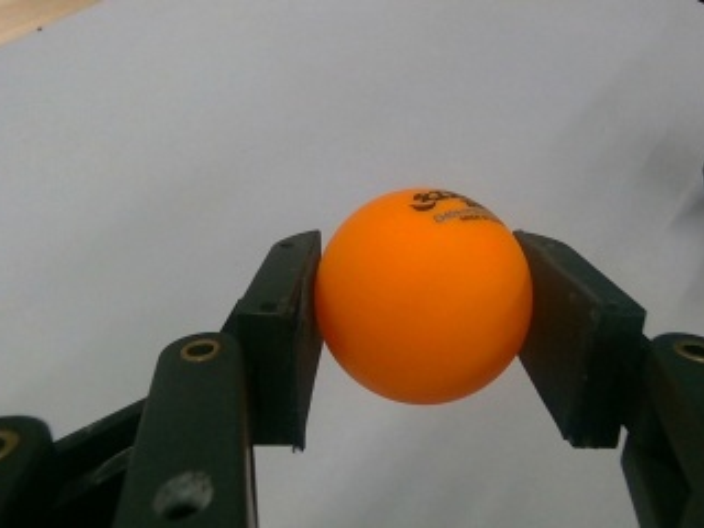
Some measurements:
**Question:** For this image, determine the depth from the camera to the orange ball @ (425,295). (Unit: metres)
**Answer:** Around 0.081 m.

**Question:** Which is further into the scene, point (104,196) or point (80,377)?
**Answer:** That's point (104,196).

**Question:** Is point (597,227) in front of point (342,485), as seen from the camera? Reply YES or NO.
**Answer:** NO

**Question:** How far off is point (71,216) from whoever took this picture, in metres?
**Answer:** Estimated at 0.235 m.

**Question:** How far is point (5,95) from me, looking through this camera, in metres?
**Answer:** It's 0.272 m away.

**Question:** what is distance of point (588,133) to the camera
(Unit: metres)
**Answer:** I'd estimate 0.298 m.

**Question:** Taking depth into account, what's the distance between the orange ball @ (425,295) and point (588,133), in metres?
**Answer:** I'd say 0.273 m.

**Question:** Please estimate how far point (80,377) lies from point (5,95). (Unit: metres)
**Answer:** Around 0.180 m.

